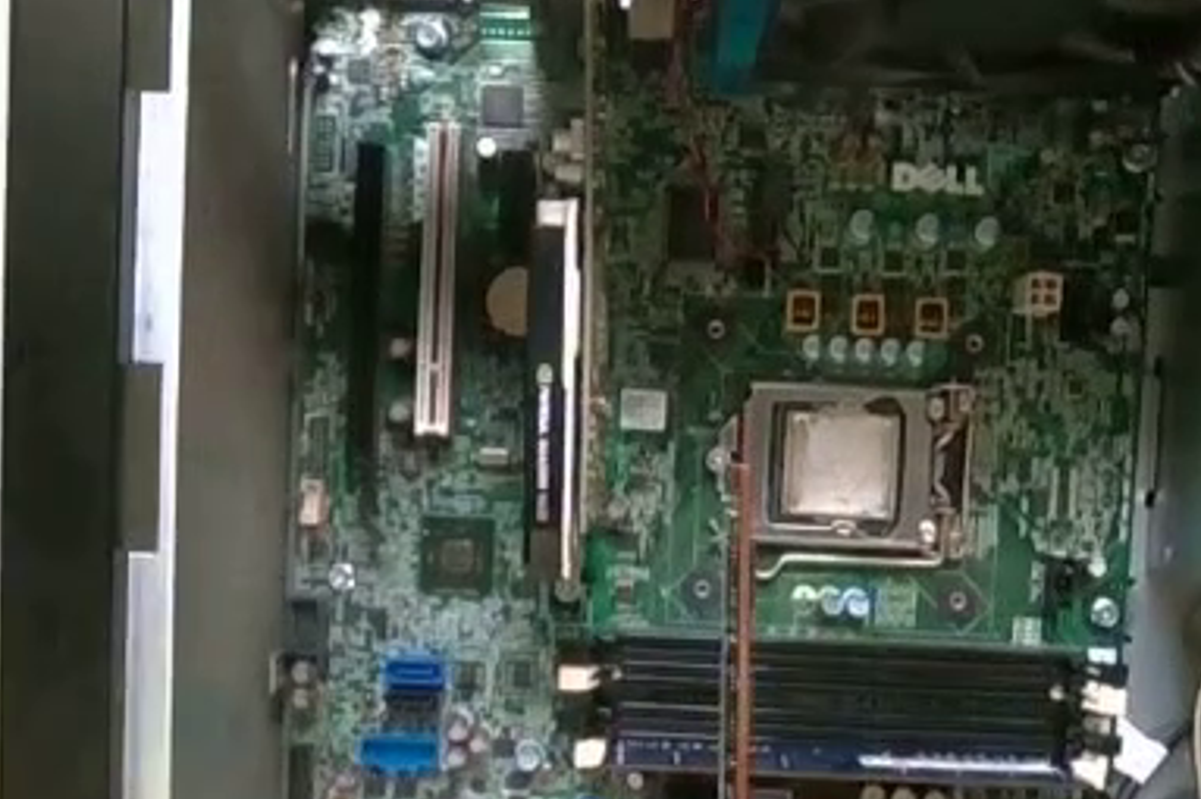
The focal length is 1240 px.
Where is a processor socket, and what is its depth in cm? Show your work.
Position in the image: (841, 452)
Opposite edges: (757, 471), (930, 466)
Span in pixels = √((930 - 757)² + (471 - 466)²) = 173 px
True span ≈ 5.0 cm
Depth = focal length · true span / span in pixels = 1240 · 5.0 / 173 = 35.8 cm
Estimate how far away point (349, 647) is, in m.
0.365
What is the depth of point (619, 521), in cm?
36.2
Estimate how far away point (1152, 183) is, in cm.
35.7
